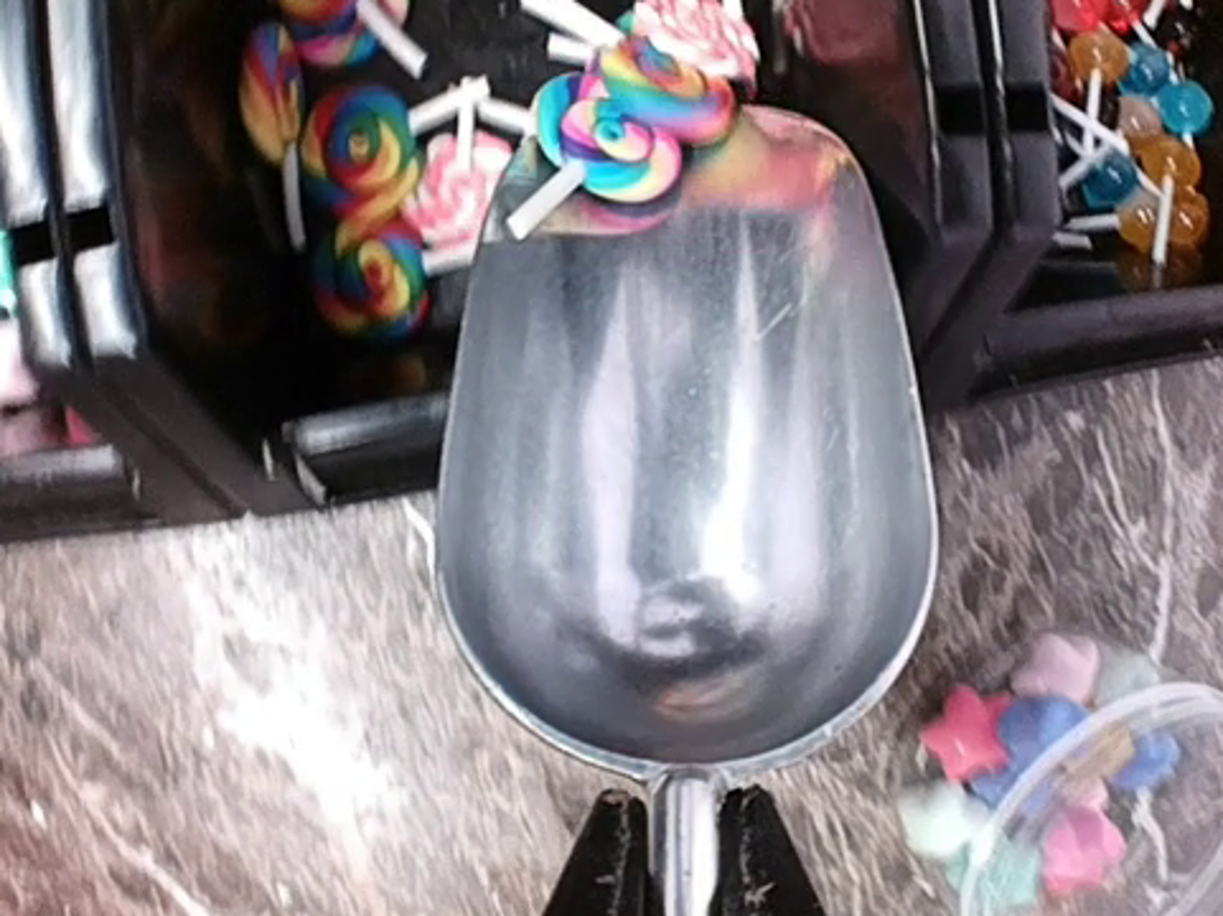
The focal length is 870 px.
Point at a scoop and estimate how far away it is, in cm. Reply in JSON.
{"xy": [687, 535], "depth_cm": 9.9}
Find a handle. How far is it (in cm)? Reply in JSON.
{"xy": [682, 795], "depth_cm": 7.9}
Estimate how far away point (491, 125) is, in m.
0.160
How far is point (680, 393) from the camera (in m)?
0.106
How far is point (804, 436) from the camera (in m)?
0.104
